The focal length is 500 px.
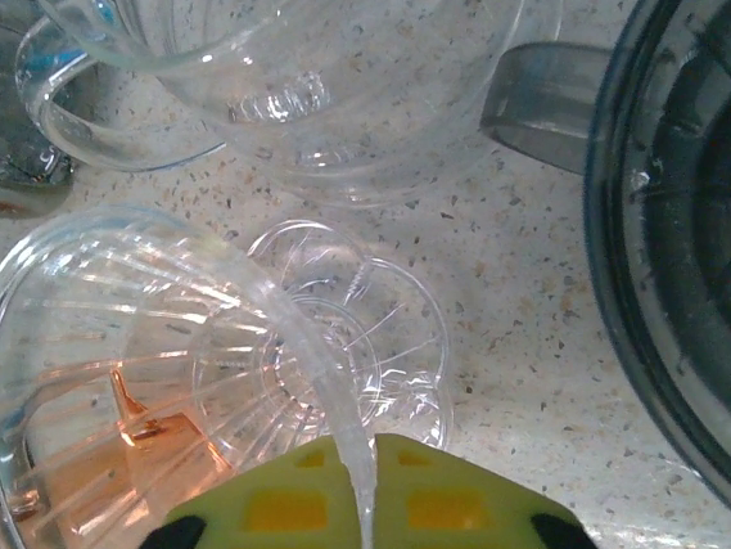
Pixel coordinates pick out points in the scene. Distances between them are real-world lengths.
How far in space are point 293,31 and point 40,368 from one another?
0.437 ft

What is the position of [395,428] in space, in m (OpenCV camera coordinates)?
(0.010, 0.051, 0.166)

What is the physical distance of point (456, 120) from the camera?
155mm

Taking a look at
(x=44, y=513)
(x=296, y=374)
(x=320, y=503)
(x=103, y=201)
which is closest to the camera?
(x=320, y=503)

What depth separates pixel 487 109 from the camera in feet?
0.494

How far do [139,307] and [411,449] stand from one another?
9.2 centimetres

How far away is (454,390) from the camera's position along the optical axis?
15.8cm

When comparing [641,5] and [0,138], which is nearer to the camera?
[641,5]

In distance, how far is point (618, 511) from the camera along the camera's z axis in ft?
0.463

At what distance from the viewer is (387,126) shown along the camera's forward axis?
16.4cm

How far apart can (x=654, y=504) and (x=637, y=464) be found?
0.011 metres

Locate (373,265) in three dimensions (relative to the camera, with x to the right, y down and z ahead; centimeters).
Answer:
(0.3, -0.3, 16.8)

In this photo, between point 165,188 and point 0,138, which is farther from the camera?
point 165,188

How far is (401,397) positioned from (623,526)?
0.072 meters

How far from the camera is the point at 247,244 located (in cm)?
18.6

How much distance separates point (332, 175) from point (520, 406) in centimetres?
9.6

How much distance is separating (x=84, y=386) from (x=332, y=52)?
0.130 metres

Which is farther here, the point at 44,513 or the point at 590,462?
the point at 590,462

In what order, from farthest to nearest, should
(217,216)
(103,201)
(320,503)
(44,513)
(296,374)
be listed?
(103,201) > (217,216) > (296,374) > (44,513) > (320,503)

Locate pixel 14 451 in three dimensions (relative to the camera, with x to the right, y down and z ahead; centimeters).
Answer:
(-8.7, 4.4, 12.2)

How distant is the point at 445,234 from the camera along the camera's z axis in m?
0.158

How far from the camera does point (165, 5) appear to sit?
197 millimetres

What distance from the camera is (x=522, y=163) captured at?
149 mm
